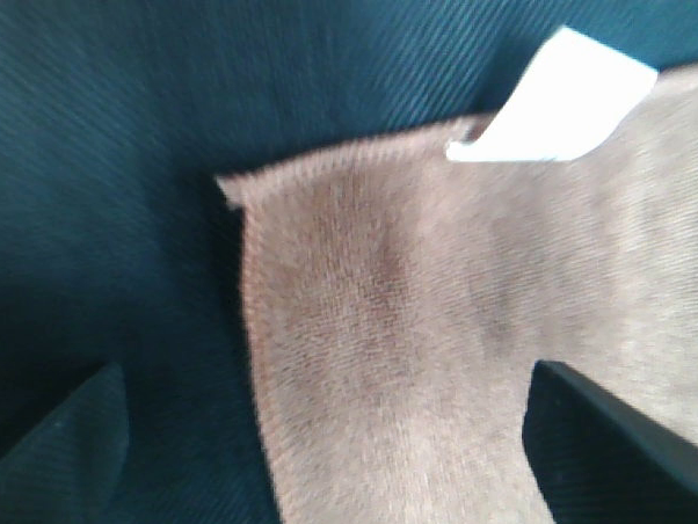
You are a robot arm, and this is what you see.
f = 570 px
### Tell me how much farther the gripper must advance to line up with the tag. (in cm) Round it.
3

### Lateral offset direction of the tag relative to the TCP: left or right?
right

